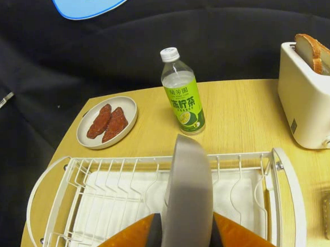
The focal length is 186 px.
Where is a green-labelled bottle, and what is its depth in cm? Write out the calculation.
Pixel: (183, 94)
Opposite edges: (167, 96), (197, 84)
Size in the image = √((197 − 167)² + (96 − 84)²) = 32 px
Real size ≈ 5.5 cm
Depth = focal length × real size / size in the image = 186 × 5.5 / 32 = 32.0 cm
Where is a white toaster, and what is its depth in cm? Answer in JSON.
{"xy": [319, 100], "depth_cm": 21.6}
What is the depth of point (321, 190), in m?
0.26
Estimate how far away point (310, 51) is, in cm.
22.2
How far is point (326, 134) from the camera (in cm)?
25.8
